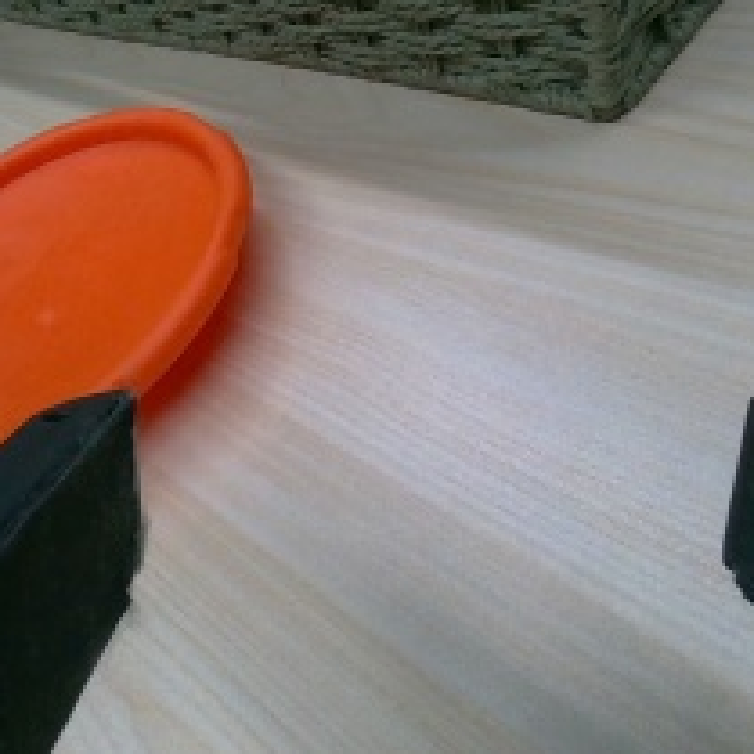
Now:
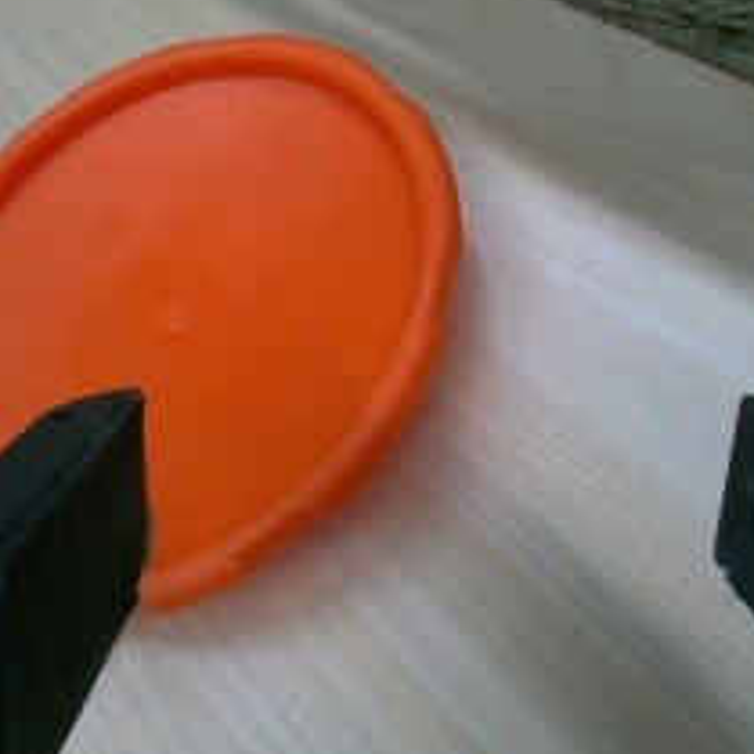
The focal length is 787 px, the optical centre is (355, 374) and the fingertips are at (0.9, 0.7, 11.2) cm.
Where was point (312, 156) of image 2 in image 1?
[150, 186]
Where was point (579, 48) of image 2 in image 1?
[355, 100]
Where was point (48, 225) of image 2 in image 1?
out of view
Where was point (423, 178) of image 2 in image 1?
[223, 170]
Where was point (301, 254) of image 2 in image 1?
[143, 252]
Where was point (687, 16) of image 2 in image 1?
[414, 57]
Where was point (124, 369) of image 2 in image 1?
[5, 360]
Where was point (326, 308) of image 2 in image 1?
[161, 282]
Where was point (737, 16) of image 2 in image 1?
[439, 45]
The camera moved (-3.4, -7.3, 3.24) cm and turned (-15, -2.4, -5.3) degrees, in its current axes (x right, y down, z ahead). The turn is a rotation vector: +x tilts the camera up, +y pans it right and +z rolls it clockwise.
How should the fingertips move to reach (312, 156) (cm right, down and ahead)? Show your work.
In image 1: (150, 186)
Lens distortion: small
Without the rotation = (150, 186) rotated by (15, 2.4, 5.3) degrees = (195, -68)
Shift in y = -68 - 156 = -224 px
Pixels from centre = -68 - 374 = -442 px
Depth = (focal length × move down - pixels from centre × move ahead) / shift = (787 × (-7.3) - (-442) × 3.24) / (-224) = (-5745.1 - (-1432.08)) / (-224) = -4313.02 / (-224) = 19.3 cm
Right of the camera = (x - centre x) × depth / focal length = (312 - 355) × 19.3 / 787 = -1.1 cm
Down from the camera = (y - centre y) × depth / focal length = (156 - 374) × 19.3 / 787 = -5.3 cm
From the fingertips = (right, down, depth) - fingertips = (-1.1, -5.3, 19.3) - (0.9, 0.7, 11.2) = (-2.0, -6.0, 8.1) cm
Between the fingers? no
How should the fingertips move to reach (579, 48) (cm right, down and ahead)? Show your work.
In image 1: (355, 100)
Lens distortion: small
Without the rotation = (355, 100) rotated by (15, 2.4, 5.3) degrees = (430, -158)
Shift in y = -158 - 48 = -206 px
Pixels from centre = -158 - 374 = -532 px
Depth = (focal length × move down - pixels from centre × move ahead) / shift = (787 × (-7.3) - (-532) × 3.24) / (-206) = (-5745.1 - (-1723.68)) / (-206) = -4021.42 / (-206) = 19.5 cm
Right of the camera = (x - centre x) × depth / focal length = (579 - 355) × 19.5 / 787 = 5.6 cm
Down from the camera = (y - centre y) × depth / focal length = (48 - 374) × 19.5 / 787 = -8.1 cm
From the fingertips = (right, down, depth) - fingertips = (5.6, -8.1, 19.5) - (0.9, 0.7, 11.2) = (4.7, -8.8, 8.3) cm
Between the fingers? no
